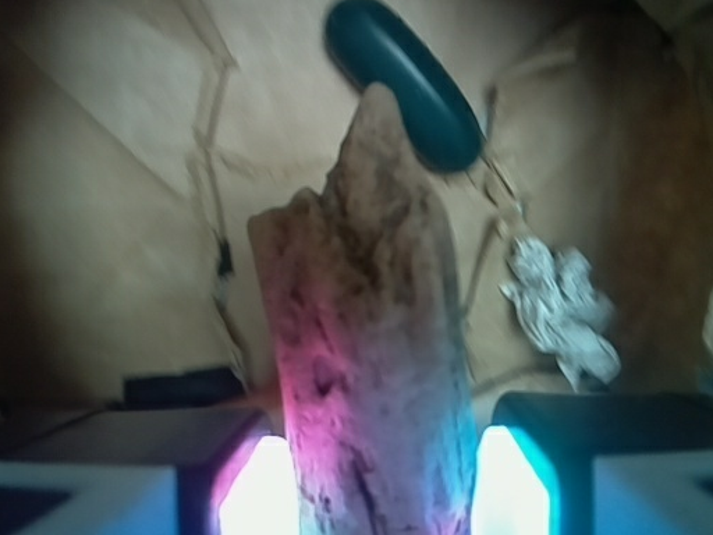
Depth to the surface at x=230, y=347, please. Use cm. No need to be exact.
18 centimetres or so.
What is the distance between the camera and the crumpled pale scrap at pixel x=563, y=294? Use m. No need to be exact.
0.17 metres from the camera.
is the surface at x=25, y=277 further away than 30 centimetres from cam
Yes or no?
No.
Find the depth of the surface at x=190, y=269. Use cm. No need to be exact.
Depth: 17 centimetres.
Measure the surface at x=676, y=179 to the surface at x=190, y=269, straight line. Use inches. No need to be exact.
roughly 7 inches
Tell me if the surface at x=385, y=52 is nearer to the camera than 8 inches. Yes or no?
Yes.
